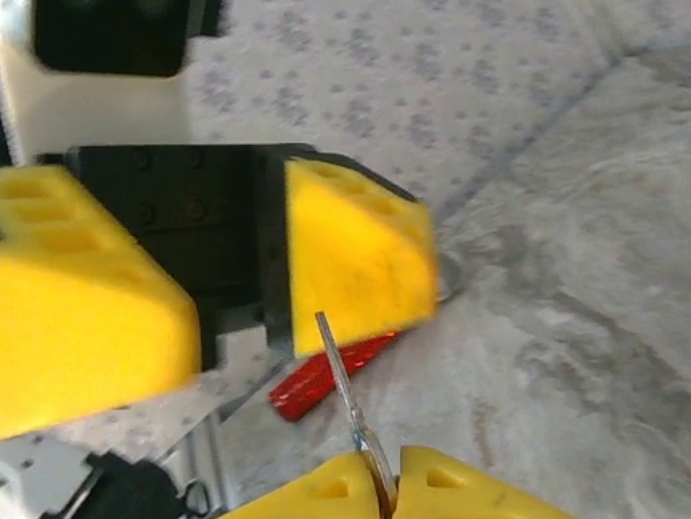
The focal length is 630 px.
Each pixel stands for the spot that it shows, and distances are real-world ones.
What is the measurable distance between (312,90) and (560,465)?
0.53 meters

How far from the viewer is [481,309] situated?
1.903 feet

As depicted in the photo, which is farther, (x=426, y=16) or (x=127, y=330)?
(x=426, y=16)

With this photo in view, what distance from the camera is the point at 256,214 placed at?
7.66 inches

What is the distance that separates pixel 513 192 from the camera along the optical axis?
72.7 cm

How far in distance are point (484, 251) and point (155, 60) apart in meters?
0.54

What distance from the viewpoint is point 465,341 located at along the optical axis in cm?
55.6

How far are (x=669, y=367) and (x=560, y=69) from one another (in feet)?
1.90

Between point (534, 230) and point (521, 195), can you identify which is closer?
point (534, 230)

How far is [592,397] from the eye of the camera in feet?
1.34

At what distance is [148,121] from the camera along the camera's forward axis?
175mm

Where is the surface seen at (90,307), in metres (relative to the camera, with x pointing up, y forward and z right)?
(-0.007, 0.100, -0.040)

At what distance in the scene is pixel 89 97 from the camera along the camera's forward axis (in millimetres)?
164

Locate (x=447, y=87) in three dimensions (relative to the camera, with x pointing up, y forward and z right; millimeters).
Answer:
(225, 811, 134)

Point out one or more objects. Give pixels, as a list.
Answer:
- key (349,402)

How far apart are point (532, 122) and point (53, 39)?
2.589 feet

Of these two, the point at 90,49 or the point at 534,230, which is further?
the point at 534,230

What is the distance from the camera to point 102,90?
0.541 ft
